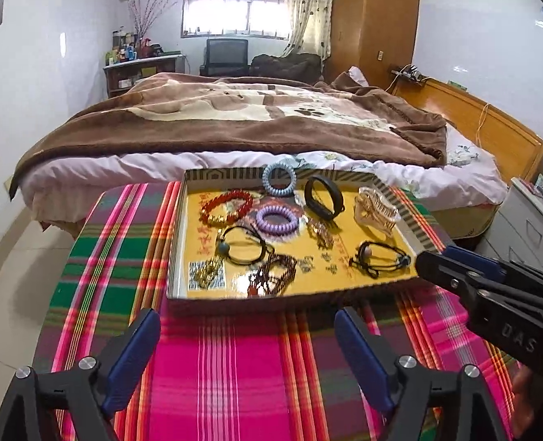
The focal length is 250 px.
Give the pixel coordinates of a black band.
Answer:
(324, 196)

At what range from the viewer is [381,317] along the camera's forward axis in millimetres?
237

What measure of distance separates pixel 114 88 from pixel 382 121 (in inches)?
90.04

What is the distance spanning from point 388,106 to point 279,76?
110.9 cm

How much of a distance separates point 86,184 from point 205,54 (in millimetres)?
2354

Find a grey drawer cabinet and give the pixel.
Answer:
(531,233)

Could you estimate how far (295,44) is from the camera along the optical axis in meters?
2.17

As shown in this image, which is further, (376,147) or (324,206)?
(376,147)

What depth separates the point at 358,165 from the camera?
0.64 m

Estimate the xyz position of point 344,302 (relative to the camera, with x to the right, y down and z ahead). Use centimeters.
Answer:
(7.7, 8.4, 24.4)

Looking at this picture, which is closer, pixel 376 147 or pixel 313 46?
pixel 376 147

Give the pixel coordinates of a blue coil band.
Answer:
[279, 179]

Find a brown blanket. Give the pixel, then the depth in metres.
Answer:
[236,118], 0.830 metres

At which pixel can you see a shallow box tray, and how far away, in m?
(175, 249), 0.247 m

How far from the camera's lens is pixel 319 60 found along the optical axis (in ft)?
7.06

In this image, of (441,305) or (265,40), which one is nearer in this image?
(441,305)

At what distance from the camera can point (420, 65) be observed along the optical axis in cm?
158.5

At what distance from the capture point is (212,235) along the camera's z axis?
0.982 feet

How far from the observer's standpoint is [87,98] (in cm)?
148.2

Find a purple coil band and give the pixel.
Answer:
(278, 219)

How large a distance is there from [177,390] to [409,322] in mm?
243

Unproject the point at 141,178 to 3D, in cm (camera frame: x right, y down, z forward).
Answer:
(-29.9, -10.3, 52.7)

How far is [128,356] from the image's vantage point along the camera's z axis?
71 millimetres
